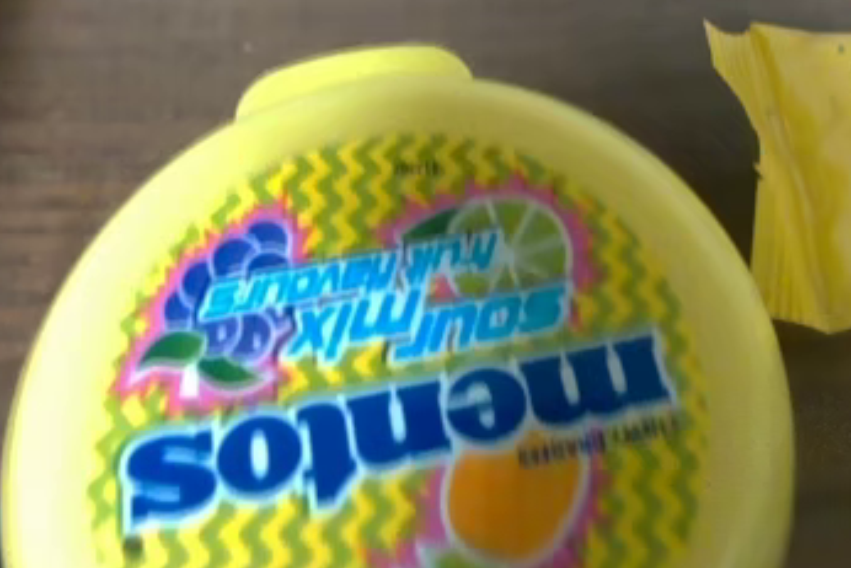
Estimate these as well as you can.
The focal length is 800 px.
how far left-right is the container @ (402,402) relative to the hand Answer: 0.4 inches left.
